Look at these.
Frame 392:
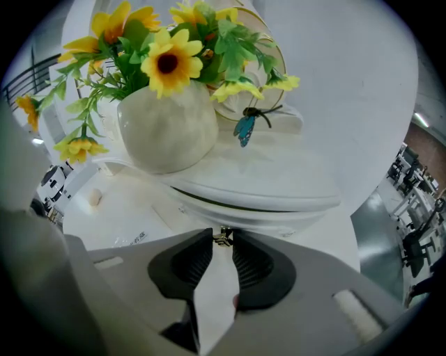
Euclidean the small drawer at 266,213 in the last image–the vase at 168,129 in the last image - 10.5cm.
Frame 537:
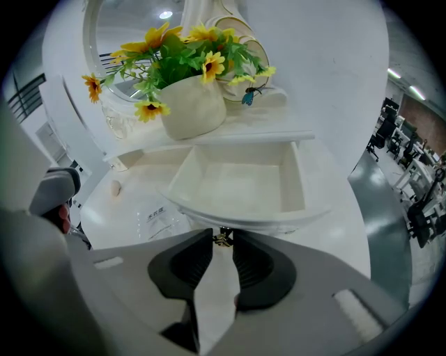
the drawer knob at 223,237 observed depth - 10.0cm.
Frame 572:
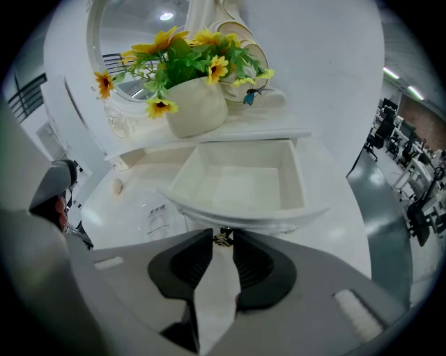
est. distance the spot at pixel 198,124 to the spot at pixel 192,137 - 2.5cm.
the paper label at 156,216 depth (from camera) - 17.9cm.
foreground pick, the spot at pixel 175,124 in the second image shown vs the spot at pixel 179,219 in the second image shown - The spot at pixel 175,124 in the second image shown.
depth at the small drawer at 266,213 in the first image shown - 8.2cm.
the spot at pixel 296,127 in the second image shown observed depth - 11.4cm.
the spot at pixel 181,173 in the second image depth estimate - 13.6cm.
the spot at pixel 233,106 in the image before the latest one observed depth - 20.3cm.
